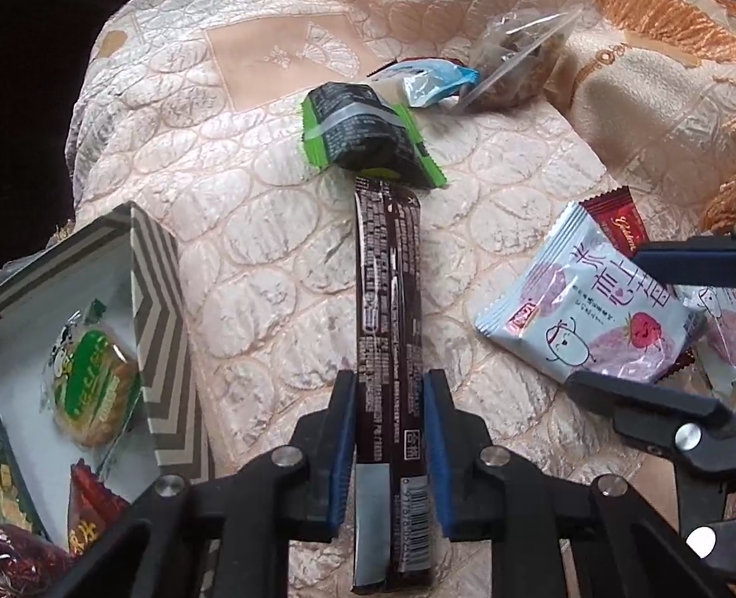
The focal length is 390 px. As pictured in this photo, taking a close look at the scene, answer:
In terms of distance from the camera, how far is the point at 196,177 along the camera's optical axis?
0.174 m

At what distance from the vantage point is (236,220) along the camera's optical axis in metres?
0.156

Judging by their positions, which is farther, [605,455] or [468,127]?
[468,127]

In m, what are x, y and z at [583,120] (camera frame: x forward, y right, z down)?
(0.171, 0.116, -0.096)

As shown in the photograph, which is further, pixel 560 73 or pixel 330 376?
pixel 560 73

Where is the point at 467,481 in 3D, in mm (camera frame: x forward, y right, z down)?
(76, 21, 40)

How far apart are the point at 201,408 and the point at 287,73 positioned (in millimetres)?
233

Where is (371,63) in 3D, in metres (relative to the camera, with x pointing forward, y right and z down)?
(0.273, 0.001, -0.190)

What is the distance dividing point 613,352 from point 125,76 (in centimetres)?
32.9

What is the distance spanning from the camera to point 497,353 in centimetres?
13.5

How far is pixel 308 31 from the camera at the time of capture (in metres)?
0.267

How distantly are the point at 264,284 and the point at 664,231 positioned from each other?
0.653 feet

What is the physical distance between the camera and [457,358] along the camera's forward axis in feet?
0.442

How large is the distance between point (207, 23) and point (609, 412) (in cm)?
35.6

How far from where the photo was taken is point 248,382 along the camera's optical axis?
0.134 metres

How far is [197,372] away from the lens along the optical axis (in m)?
0.141

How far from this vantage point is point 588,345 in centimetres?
11.5

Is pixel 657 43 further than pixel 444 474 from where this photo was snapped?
Yes

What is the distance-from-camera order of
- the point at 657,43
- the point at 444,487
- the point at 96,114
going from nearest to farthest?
the point at 444,487 → the point at 657,43 → the point at 96,114

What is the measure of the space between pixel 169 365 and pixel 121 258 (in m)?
0.067

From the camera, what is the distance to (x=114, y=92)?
203 mm

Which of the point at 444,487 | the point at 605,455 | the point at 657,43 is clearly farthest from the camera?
the point at 657,43

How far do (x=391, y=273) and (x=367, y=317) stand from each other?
0.018 meters
